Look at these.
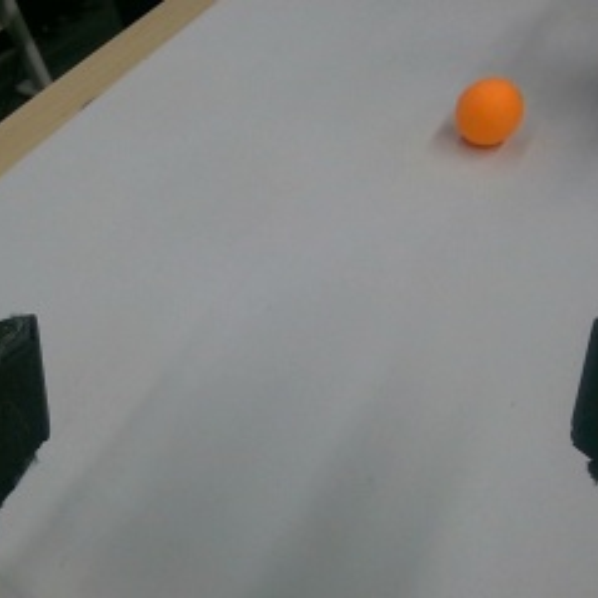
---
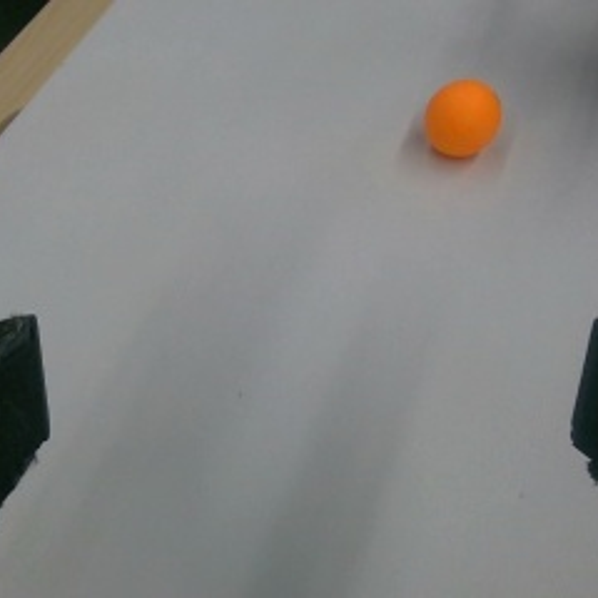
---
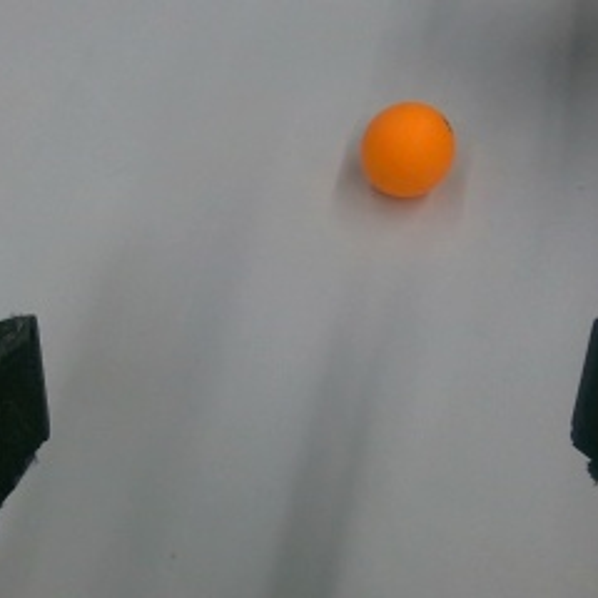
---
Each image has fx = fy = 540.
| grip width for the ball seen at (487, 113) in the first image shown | 4 cm. |
